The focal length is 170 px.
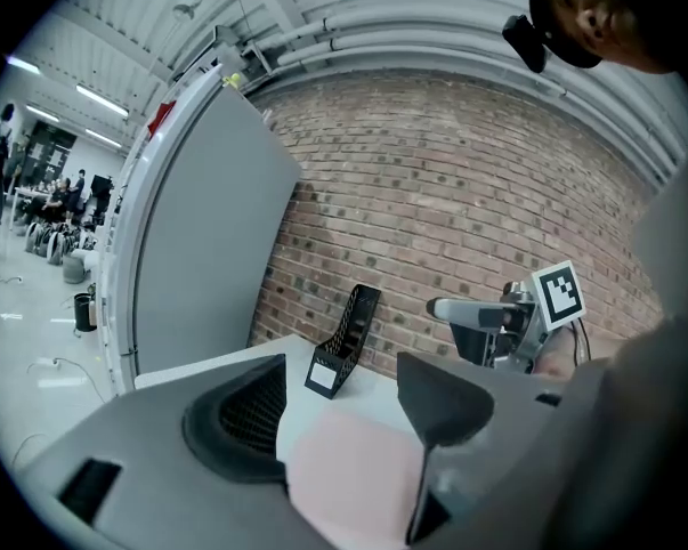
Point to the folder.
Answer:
[356,479]

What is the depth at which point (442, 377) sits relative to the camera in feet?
0.176

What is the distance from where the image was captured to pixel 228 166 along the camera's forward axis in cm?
42.0

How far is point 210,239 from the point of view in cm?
45.3

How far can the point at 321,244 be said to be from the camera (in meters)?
0.737

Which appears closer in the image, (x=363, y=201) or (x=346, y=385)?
(x=346, y=385)

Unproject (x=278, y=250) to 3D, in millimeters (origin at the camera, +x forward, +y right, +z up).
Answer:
(804, -317, 120)

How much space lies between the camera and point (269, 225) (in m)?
0.676

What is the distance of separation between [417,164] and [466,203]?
0.265 metres

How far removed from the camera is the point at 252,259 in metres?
0.647

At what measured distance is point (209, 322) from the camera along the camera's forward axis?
1.715 ft

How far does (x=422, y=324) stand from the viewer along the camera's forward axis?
58.7 cm

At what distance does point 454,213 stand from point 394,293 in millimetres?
391

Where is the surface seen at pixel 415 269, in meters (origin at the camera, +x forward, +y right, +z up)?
(0.612, 0.266, 0.019)

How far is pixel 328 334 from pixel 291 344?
5.99 inches

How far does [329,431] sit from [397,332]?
41.0 centimetres

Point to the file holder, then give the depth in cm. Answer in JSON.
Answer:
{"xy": [345, 342], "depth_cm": 65.6}

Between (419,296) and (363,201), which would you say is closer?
(419,296)
